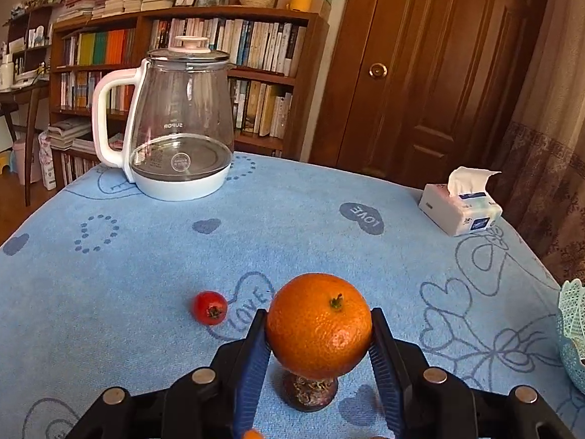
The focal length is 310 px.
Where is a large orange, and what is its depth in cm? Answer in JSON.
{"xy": [319, 325], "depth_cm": 9.5}
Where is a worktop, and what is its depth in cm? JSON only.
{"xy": [312, 217], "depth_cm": 40.9}
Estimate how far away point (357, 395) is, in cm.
21.7
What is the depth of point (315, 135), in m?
1.362
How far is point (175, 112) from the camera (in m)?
0.333
